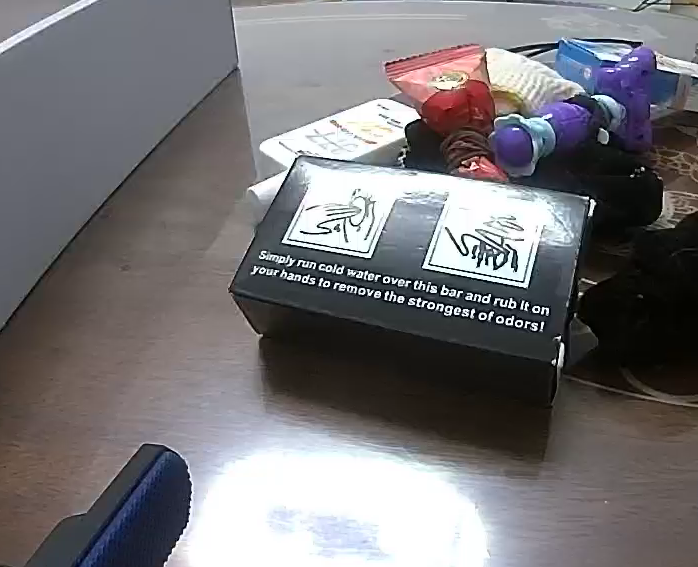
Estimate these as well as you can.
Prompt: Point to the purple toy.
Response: (580, 121)

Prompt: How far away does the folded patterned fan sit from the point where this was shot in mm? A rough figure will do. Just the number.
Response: Not found

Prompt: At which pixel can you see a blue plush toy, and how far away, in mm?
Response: No blue plush toy in this image

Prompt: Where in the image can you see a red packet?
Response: (448, 75)

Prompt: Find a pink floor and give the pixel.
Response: No pink floor in this image

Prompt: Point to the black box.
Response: (415, 270)

